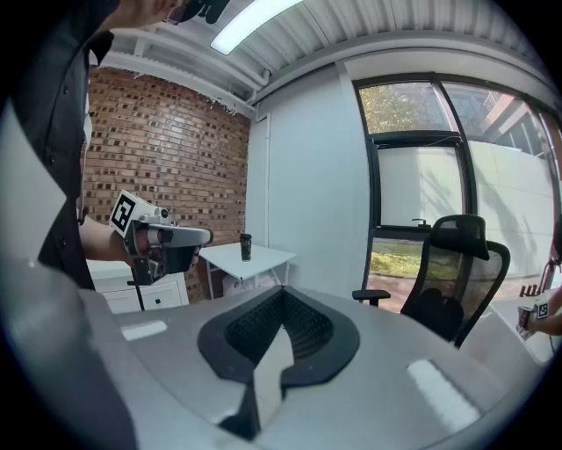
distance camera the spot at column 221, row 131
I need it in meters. 1.303 meters.
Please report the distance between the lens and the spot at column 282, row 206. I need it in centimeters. 128.9 centimeters.
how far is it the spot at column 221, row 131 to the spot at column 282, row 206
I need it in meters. 1.162 meters.
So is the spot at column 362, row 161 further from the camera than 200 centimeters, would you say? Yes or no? No.
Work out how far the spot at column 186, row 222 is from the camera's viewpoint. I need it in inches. 43.8 inches.
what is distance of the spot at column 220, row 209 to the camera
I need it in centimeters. 139.7 centimeters.
